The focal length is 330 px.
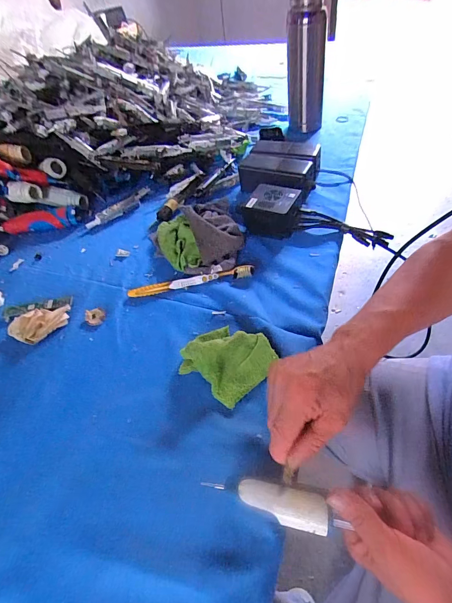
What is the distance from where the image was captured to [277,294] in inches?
17.93

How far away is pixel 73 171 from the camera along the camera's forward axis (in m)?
0.685

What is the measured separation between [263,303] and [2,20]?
1.288 m

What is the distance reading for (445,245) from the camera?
342 millimetres

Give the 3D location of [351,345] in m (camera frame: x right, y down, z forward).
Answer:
(0.121, 0.044, 0.291)

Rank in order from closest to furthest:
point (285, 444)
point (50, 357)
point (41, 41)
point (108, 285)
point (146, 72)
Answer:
point (285, 444) < point (50, 357) < point (108, 285) < point (146, 72) < point (41, 41)

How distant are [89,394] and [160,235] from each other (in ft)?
0.904

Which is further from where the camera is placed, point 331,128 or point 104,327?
point 331,128

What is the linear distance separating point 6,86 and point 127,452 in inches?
29.58

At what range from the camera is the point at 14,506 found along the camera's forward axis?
0.327 m

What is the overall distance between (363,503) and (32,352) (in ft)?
1.423

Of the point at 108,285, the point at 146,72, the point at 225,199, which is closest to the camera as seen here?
the point at 108,285

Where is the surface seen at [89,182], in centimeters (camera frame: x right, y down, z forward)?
(-24.8, -21.5, 69.3)

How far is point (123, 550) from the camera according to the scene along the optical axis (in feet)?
0.912

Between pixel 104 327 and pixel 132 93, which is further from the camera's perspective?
pixel 132 93

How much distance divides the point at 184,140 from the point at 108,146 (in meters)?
0.141

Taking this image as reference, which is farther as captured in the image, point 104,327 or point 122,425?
point 104,327

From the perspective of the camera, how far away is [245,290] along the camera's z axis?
1.519 ft

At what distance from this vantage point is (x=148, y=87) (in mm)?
781

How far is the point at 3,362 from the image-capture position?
0.455m

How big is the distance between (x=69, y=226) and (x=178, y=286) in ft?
0.907

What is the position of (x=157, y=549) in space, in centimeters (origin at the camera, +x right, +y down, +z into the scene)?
(-5.8, 21.9, 27.2)

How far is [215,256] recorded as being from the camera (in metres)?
0.510
